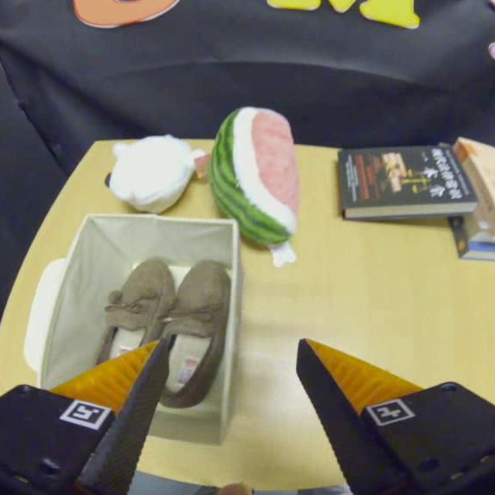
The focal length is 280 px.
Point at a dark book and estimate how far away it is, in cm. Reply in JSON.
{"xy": [403, 182], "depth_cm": 45.4}
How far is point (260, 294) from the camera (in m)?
0.42
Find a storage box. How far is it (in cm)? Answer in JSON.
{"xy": [118, 240], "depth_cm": 35.1}
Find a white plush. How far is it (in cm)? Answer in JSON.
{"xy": [153, 169], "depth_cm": 45.9}
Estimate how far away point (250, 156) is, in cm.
40.7
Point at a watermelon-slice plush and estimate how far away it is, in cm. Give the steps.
Location: (253, 169)
Endpoints: (210, 186), (298, 186)
Size in the image = 298 - 210 = 88 px
Actual size ≈ 13.3 cm
Distance from the camera = focal length × actual size / size in the image = 280 × 13.3 / 88 = 42.3 cm
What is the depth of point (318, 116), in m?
0.66
